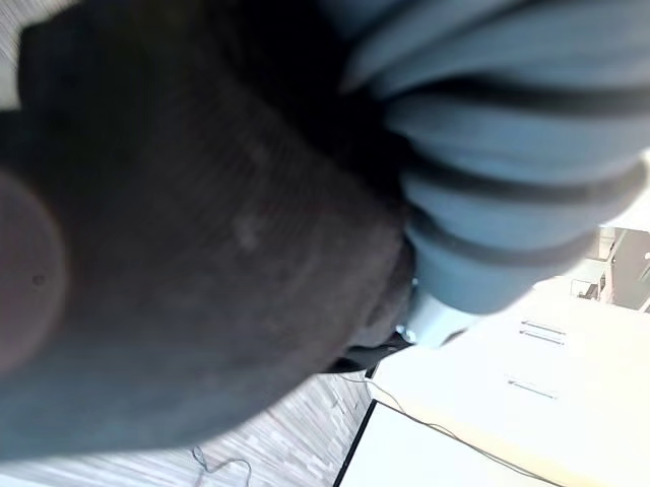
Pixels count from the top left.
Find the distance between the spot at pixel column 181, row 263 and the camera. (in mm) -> 75 millimeters
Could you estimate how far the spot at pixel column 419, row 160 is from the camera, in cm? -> 8.4 centimeters
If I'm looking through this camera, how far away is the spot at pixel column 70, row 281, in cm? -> 6.6 centimeters
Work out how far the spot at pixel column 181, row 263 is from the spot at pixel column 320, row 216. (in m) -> 0.042 meters
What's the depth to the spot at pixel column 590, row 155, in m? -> 0.065 meters
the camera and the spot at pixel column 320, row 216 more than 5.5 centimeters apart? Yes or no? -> yes
